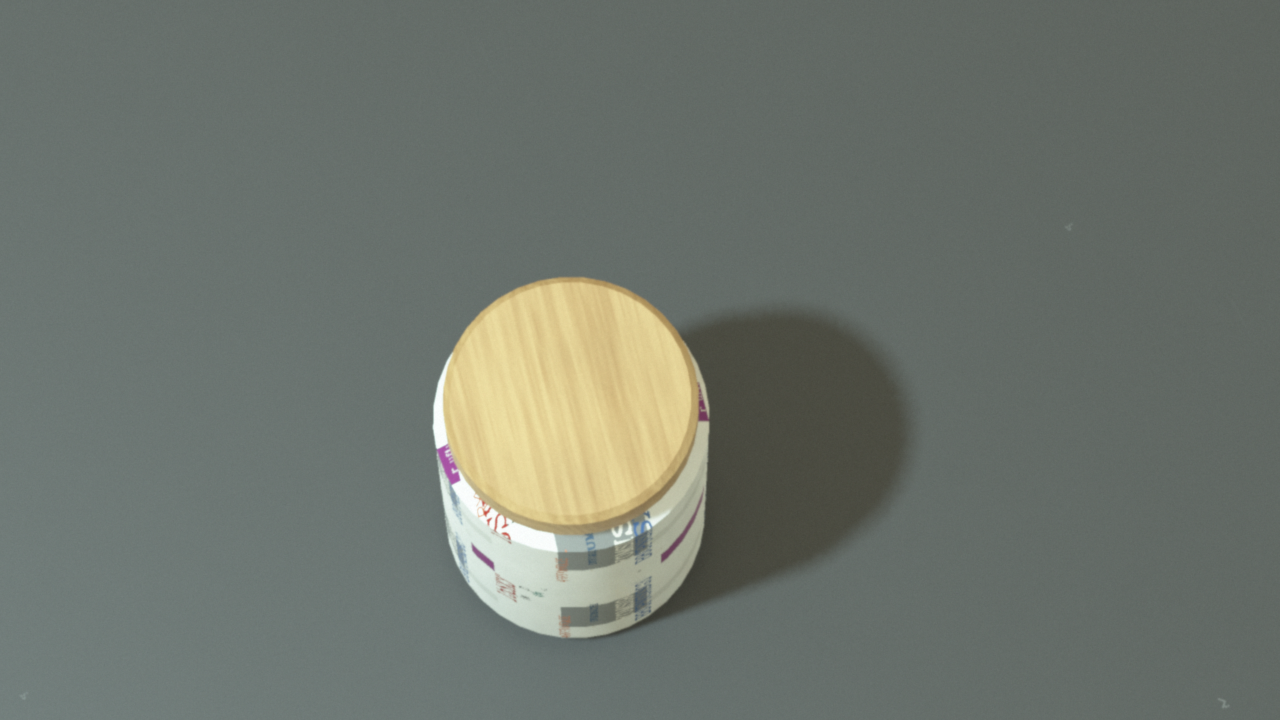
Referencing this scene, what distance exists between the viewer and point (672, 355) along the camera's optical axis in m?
1.435

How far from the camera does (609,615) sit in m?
1.517

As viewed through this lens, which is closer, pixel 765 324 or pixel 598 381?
pixel 598 381

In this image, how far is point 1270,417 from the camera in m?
1.561

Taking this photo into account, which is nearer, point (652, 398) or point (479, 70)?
point (652, 398)

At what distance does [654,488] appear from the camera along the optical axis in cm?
142.7

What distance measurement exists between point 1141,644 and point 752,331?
0.457ft

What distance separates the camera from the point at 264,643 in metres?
1.543

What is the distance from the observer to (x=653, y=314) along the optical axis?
56.62 inches

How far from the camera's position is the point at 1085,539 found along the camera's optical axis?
155.2cm

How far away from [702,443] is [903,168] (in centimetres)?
16.3

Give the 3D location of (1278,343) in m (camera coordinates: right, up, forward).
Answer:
(0.179, 0.005, 1.567)

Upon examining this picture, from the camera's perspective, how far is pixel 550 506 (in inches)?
56.08

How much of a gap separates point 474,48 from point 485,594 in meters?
0.164

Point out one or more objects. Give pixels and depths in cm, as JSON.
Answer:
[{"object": "jar", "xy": [572, 456], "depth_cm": 142.8}]

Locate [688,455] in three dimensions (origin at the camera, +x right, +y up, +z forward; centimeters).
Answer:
(1.2, -2.5, 143.7)

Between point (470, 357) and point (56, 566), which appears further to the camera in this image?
point (56, 566)

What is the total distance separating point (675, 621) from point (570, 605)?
0.054 meters
